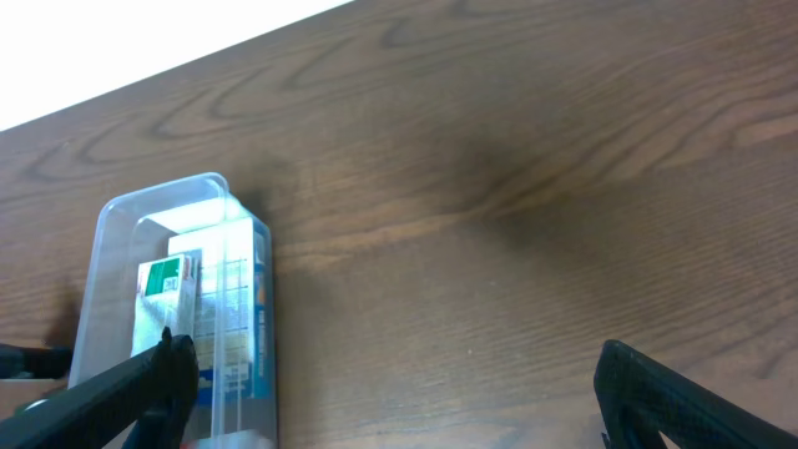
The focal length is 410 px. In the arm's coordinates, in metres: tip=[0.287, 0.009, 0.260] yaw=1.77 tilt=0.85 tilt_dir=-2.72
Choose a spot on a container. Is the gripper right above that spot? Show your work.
Container: at (190, 205)
Going straight down, the gripper lands at: (477, 386)
Error right in the image: about -0.267 m
Error up in the image: about 0.168 m
Image right, in the arm's axes = (cos(yaw), sin(yaw)) = (cos(1.77), sin(1.77)) = (-0.198, 0.980)
Image up, in the arm's axes = (-sin(yaw), cos(yaw)) = (-0.980, -0.198)
Move = error right * image right + error up * image up = -0.267 * (-0.198, 0.980) + 0.168 * (-0.980, -0.198) = (-0.112, -0.295) m
New position = tip + move = (0.287, 0.009) + (-0.112, -0.295) = (0.175, -0.286) m
Length of the move = sqrt((-0.112)^2 + (-0.295)^2) = 0.316 m
Lined up (within 0.02 m)? 0.316 >= 0.02, so no
